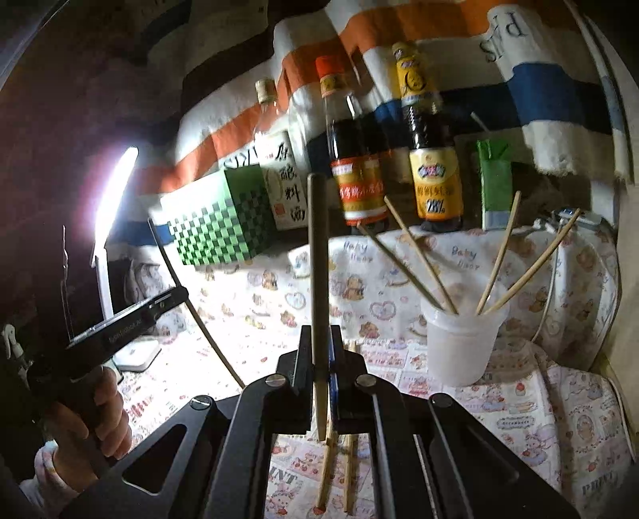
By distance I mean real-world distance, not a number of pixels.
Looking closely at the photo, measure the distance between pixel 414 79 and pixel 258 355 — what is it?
0.430 m

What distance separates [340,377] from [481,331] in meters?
0.170

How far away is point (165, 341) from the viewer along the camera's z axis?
48.3 cm

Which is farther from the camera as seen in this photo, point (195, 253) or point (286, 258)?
point (195, 253)

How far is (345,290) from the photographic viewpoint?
326 millimetres

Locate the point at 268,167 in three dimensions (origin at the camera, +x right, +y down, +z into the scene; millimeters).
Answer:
(-73, -143, 319)

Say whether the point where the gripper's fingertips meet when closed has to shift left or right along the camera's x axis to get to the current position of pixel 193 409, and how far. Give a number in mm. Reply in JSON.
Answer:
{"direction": "left", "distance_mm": 42}

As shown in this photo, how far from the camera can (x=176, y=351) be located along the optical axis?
39.6 cm

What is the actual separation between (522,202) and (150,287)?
80.0 cm

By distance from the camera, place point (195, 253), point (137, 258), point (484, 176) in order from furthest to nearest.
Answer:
1. point (137, 258)
2. point (195, 253)
3. point (484, 176)

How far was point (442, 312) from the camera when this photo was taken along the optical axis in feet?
0.662

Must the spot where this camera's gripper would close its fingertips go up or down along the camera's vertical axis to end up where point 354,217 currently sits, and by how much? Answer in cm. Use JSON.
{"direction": "up", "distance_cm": 10.2}

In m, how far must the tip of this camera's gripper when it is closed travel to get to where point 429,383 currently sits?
0.192

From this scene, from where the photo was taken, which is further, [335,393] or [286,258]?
[286,258]

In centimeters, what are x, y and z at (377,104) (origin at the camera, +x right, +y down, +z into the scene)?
(7.7, -21.8, 26.6)

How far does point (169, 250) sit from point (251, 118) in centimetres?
33.7

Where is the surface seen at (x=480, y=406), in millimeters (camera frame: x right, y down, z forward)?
(167, 143, 184)

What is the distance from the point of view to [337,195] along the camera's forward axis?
339mm

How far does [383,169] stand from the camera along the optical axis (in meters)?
0.314

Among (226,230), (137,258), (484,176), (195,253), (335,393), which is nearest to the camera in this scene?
(335,393)

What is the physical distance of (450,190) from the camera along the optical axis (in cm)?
23.8

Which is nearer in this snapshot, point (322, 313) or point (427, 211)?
point (322, 313)

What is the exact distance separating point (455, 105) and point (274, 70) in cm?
29.5

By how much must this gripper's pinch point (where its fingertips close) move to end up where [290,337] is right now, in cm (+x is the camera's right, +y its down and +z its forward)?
(-5.0, 7.6, 25.8)

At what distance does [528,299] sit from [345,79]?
368 millimetres

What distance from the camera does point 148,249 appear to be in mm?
465

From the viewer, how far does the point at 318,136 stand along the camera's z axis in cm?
30.4
